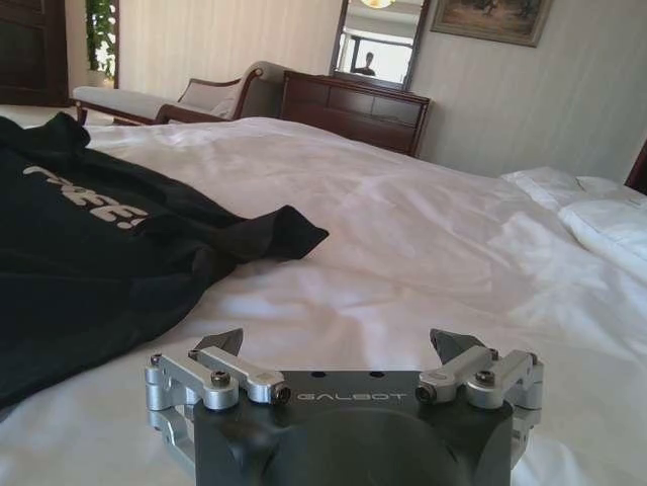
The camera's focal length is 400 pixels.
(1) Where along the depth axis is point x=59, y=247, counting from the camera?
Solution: Point x=59, y=247 sits about 35.4 cm away.
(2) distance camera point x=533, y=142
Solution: Somewhere near 312.3 cm.
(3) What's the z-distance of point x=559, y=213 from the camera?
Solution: 93.7 cm from the camera.
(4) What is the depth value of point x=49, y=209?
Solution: It's roughly 40.9 cm from the lens.
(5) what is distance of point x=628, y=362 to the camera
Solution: It's about 34.5 cm away.
